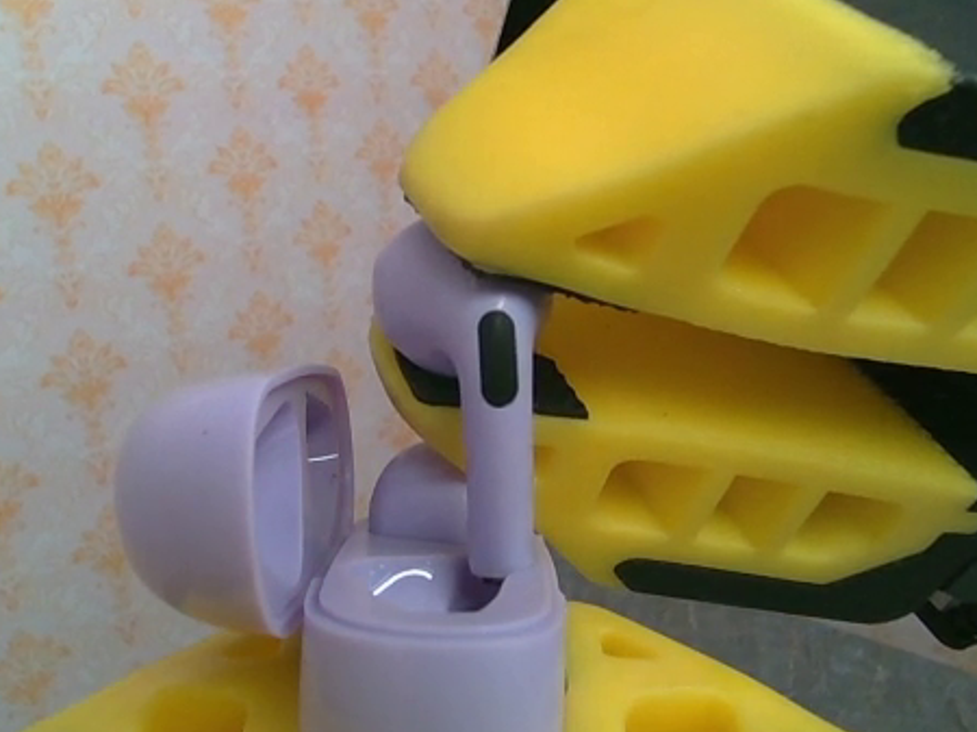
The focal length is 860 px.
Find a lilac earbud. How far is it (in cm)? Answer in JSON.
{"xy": [467, 326], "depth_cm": 6.9}
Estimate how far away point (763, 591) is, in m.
0.097
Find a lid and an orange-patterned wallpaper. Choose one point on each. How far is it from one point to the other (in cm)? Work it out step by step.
Lid: pixel (235, 470), depth ≈ 5.9 cm
Orange-patterned wallpaper: pixel (92, 79), depth ≈ 54.9 cm
Offset in the image plane ≈ 27.0 cm
Depth offset = 54.9 - 5.9 = 49.0 cm
Total distance = sqrt(offset in the image plane^2 + depth offset^2) = sqrt(27.0^2 + 49.0^2) = 55.9 cm
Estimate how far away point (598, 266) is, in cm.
6.8
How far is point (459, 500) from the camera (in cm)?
8.0
